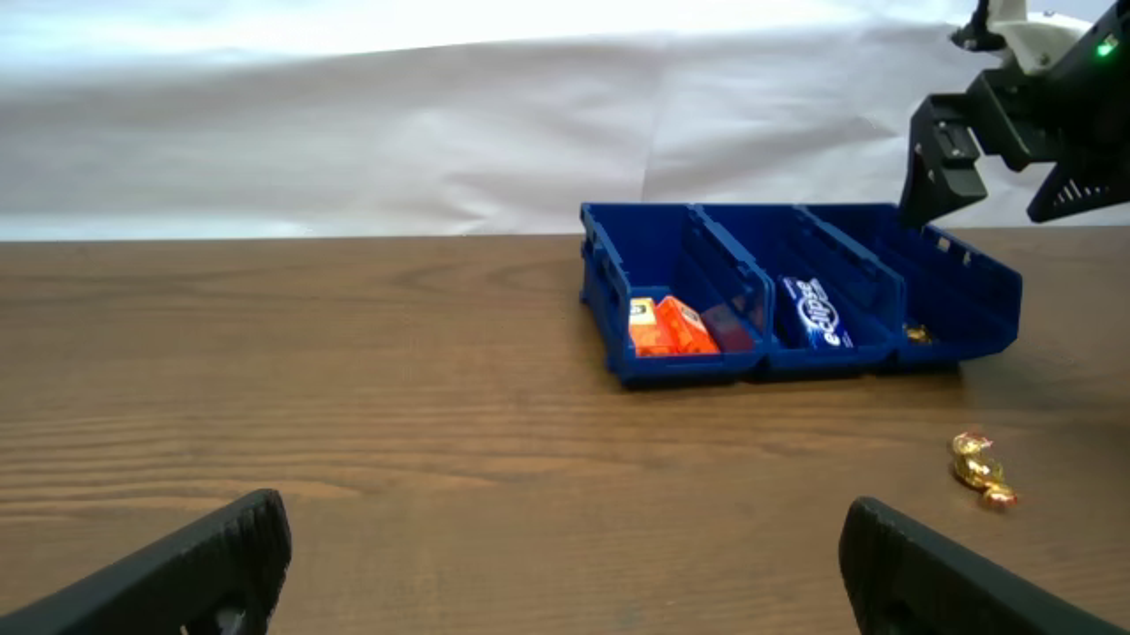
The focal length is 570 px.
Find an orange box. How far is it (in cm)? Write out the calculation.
Pixel: (680, 318)
Edge pixels: (666, 297), (701, 354)
Span in pixels = √((701 − 666)² + (354 − 297)²) = 67 px
Actual span ≈ 5.2 cm
Distance = focal length × actual span ÷ span in pixels = 570 × 5.2 ÷ 67 = 44.2 cm
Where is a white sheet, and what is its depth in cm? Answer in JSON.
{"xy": [269, 117], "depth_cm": 52.4}
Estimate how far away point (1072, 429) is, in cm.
38.9
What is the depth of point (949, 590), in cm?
6.7
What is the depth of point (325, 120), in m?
0.531
